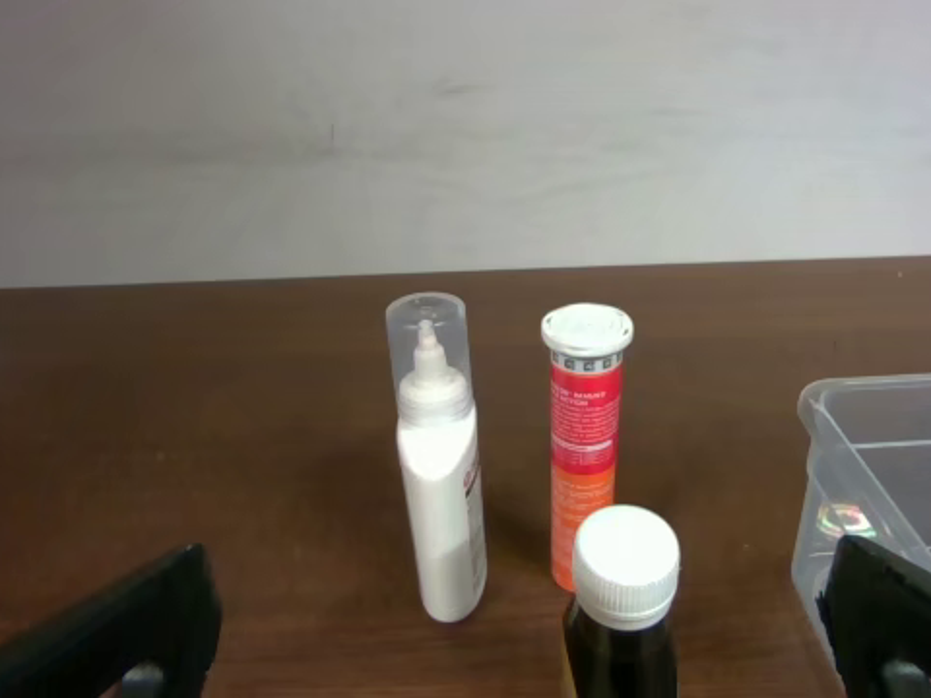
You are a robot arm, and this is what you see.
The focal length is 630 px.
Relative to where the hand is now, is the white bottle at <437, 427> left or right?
left
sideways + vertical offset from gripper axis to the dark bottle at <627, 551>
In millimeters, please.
right 29; down 55
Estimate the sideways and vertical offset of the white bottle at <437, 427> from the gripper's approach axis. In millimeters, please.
left 34; down 61
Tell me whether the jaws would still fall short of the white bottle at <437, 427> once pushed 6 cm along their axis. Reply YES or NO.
YES.
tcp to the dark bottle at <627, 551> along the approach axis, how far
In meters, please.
0.062
